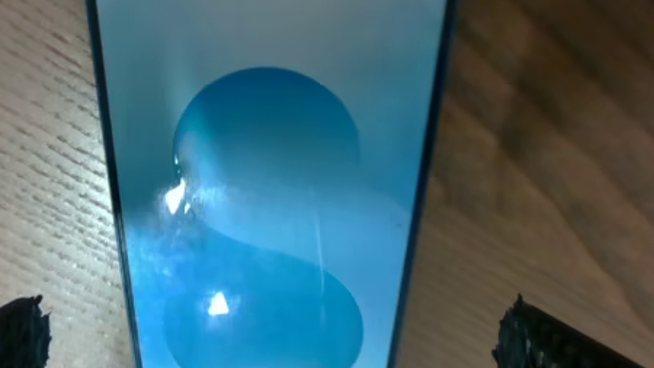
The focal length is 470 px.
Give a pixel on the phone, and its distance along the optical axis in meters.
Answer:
(266, 175), 0.111 meters

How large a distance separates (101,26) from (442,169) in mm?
88

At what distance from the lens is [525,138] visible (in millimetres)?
123

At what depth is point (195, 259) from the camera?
0.119 meters

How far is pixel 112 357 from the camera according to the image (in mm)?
144

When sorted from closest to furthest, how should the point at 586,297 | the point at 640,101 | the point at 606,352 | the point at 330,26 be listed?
1. the point at 606,352
2. the point at 330,26
3. the point at 640,101
4. the point at 586,297

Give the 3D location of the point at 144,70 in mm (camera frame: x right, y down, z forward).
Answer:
(-39, -24, 97)

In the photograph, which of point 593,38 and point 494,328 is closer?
point 593,38

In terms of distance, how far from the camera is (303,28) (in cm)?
9.7

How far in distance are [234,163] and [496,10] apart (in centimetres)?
6.9

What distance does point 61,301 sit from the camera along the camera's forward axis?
13.3 cm

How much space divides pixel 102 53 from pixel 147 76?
0.011 metres

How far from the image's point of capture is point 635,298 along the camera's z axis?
0.150 meters

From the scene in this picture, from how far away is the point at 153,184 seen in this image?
10.8 centimetres

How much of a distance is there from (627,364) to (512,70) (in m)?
0.067

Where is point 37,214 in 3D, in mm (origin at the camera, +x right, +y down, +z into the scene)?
(-78, 8, 120)

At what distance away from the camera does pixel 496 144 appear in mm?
123

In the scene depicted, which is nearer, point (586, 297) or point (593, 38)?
point (593, 38)
